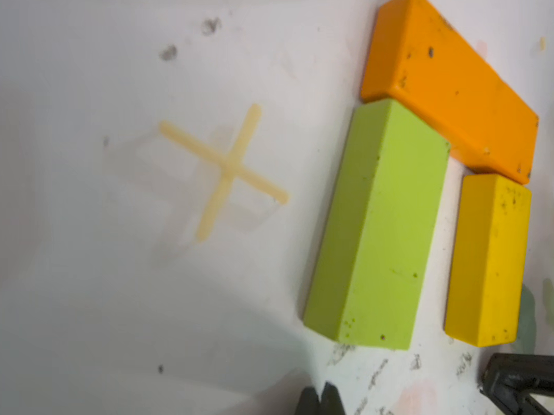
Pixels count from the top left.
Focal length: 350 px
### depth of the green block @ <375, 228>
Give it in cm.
Around 8.8 cm.

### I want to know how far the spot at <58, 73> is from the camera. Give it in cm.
Close to 6.7 cm.

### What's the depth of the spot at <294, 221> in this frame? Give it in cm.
Looks like 9.2 cm.

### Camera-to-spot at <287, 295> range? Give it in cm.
Maybe 9.2 cm.

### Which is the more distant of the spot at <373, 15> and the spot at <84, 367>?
My answer is the spot at <373, 15>.

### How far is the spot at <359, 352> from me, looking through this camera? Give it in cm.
Approximately 10.6 cm.

